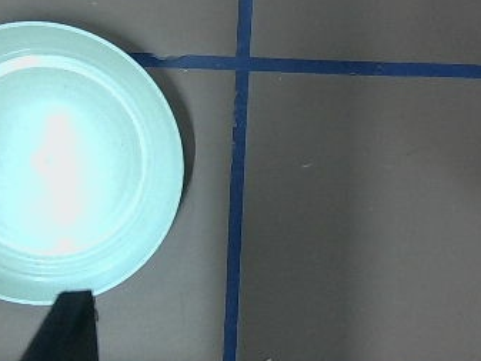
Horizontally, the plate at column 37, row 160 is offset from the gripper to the left.
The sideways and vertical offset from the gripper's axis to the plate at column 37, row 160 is 0.167 metres to the left and 0.039 metres down.
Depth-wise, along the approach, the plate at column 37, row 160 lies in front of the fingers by 0.308 metres.
